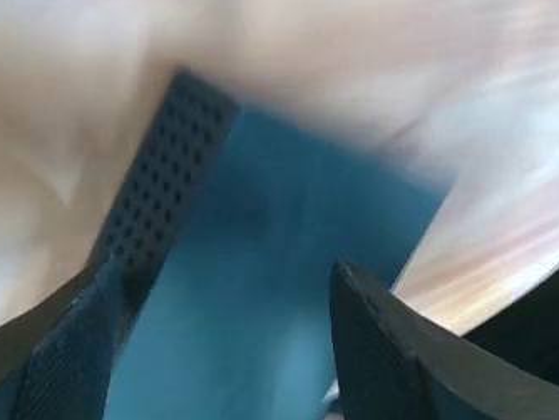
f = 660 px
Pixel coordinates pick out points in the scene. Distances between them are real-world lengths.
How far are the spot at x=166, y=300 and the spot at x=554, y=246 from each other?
28.4 cm
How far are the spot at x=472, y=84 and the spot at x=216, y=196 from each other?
12.9 cm
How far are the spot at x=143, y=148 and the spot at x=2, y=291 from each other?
4.8 cm
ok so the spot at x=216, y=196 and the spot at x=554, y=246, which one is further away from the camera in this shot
the spot at x=554, y=246
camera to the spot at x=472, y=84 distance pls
23.8 cm
